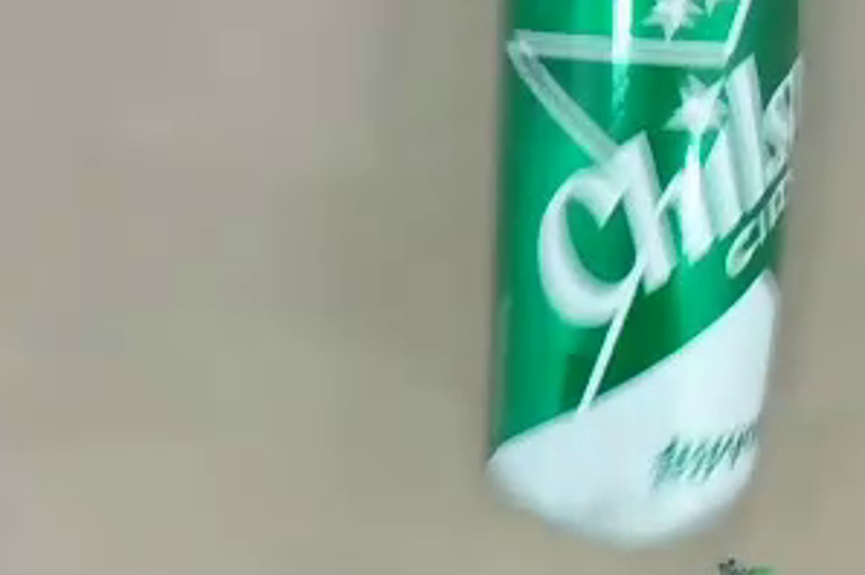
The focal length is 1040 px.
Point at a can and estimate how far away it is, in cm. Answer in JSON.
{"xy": [654, 68], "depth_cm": 15.2}
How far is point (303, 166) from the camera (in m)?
0.231
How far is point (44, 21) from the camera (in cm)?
24.1
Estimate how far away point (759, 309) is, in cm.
17.3
